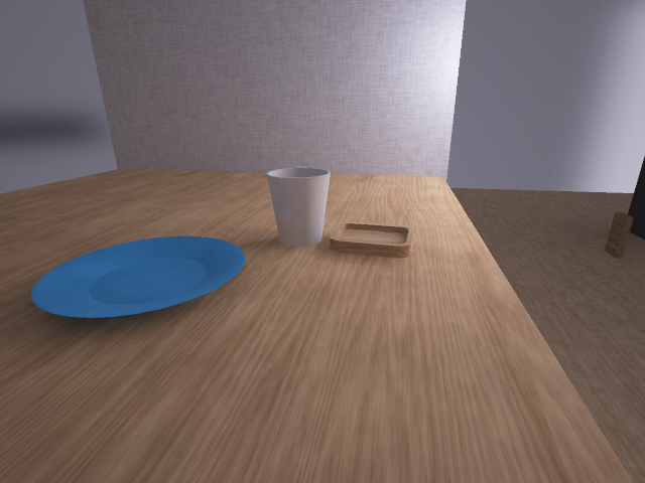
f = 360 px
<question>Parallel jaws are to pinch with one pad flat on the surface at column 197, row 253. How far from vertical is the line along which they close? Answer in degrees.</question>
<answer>About 20 deg</answer>
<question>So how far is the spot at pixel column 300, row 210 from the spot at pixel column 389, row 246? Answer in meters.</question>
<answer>About 0.12 m</answer>
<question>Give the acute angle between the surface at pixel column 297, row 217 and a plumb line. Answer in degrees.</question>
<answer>About 8 deg</answer>
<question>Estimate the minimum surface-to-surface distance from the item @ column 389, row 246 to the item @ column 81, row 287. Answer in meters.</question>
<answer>About 0.12 m</answer>
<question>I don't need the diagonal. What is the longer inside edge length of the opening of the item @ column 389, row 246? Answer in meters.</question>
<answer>About 0.09 m</answer>
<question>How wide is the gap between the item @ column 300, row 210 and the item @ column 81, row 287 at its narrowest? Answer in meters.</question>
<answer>About 0.07 m</answer>
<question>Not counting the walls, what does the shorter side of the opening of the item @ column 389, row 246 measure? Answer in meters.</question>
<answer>About 0.07 m</answer>
